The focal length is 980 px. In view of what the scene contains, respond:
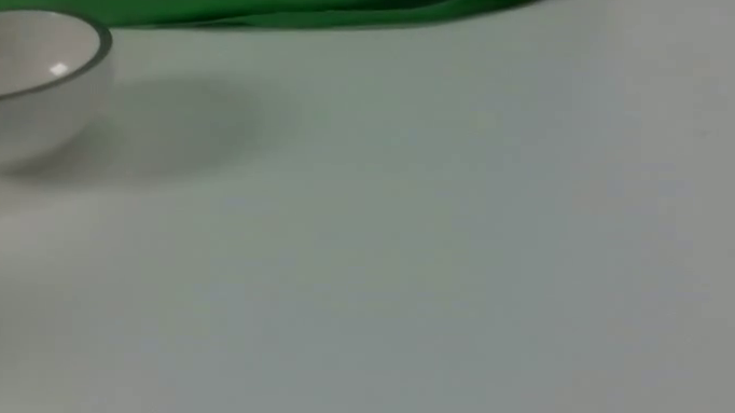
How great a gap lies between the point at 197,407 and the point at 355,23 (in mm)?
352

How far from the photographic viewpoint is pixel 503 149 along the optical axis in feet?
1.60

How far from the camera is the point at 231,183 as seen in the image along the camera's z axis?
0.47 meters

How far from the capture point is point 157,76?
22.77 inches

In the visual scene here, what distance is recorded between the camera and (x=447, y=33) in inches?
24.24

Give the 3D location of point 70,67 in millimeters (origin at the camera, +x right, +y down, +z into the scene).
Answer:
(-149, -69, 500)

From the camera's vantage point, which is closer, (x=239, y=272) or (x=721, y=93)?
(x=239, y=272)

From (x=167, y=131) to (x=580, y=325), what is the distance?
0.834ft

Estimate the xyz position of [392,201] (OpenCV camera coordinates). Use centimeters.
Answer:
(1.2, -0.2, 45.1)

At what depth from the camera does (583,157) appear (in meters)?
0.48

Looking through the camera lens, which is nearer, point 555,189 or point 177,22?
point 555,189

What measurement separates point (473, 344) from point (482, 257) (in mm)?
58

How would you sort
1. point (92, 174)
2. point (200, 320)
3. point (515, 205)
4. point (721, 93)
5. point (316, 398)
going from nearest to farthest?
point (316, 398)
point (200, 320)
point (515, 205)
point (92, 174)
point (721, 93)

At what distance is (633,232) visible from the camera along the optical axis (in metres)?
0.42

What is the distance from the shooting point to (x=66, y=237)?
433 millimetres

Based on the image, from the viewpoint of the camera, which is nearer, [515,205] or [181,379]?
[181,379]

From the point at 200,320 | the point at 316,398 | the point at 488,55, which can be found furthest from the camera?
the point at 488,55

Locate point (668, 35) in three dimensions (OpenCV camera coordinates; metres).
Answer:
(0.180, -0.102, 0.598)

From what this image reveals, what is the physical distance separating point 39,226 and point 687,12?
1.360ft

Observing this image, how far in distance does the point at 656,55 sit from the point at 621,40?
2.8cm

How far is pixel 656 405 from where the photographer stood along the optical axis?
0.33m

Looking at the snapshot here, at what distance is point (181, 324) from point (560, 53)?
0.31 m

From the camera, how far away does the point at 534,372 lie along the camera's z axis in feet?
1.14
